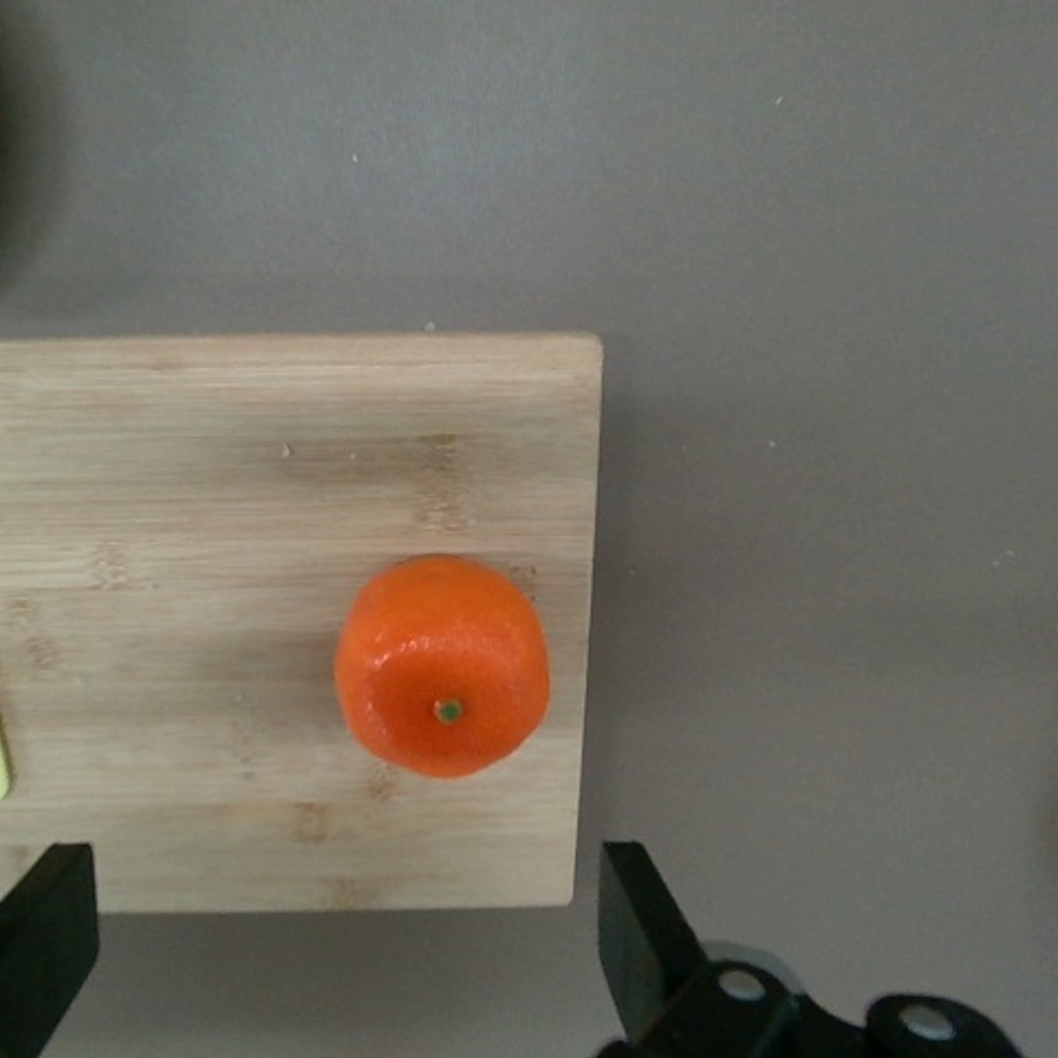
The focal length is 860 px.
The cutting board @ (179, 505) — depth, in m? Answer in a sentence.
The depth of the cutting board @ (179, 505) is 0.308 m.
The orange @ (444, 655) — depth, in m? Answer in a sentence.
The depth of the orange @ (444, 655) is 0.267 m.
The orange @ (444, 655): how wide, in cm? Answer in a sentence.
Side to side, the width of the orange @ (444, 655) is about 6.9 cm.
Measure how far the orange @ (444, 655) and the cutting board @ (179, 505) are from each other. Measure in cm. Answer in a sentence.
The segment joining the orange @ (444, 655) and the cutting board @ (179, 505) has a length of 11.3 cm.
